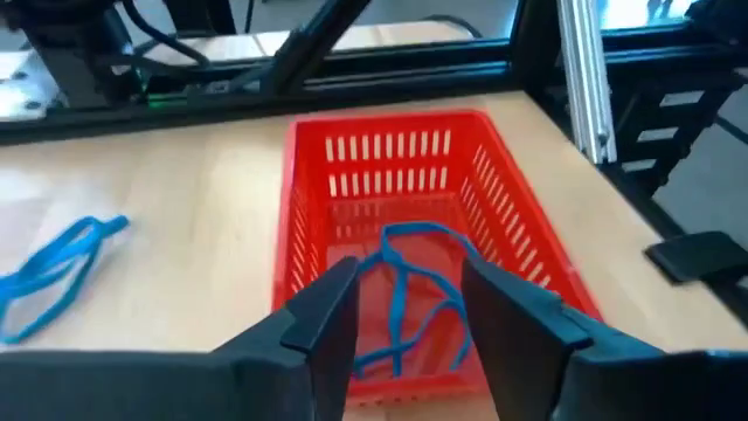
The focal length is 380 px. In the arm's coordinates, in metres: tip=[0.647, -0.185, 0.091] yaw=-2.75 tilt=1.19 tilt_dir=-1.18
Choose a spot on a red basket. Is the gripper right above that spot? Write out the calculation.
Red basket: at (380, 170)
Spot straight below the gripper: (400, 395)
Offset right in the picture ≈ -0.008 m
Offset up in the picture ≈ 0.124 m
Picture right, in the arm's axes = (cos(yaw), sin(yaw)) = (cos(-2.75), sin(-2.75)) = (-0.924, -0.382)
Picture up, in the arm's axes = (-sin(yaw), cos(yaw)) = (0.382, -0.924)
Move = offset right × picture right + offset up × picture up = -0.008 × (-0.924, -0.382) + 0.124 × (0.382, -0.924) = (0.055, -0.112) m
Goal = tip + move = (0.647, -0.185) + (0.055, -0.112) = (0.702, -0.297) m
Length of the move = √(0.055² + (-0.112)²) = 0.125 m
Lined up (within 0.02 m)? 0.125 ≥ 0.02, so no
